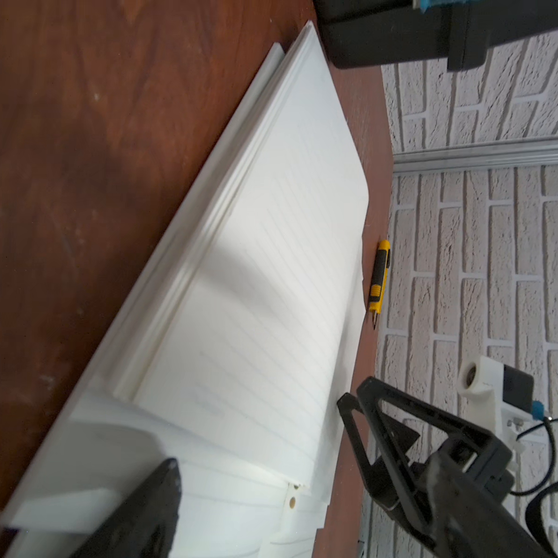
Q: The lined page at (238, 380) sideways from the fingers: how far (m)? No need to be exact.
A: left by 0.03
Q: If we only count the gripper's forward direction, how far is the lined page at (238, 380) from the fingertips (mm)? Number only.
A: 34
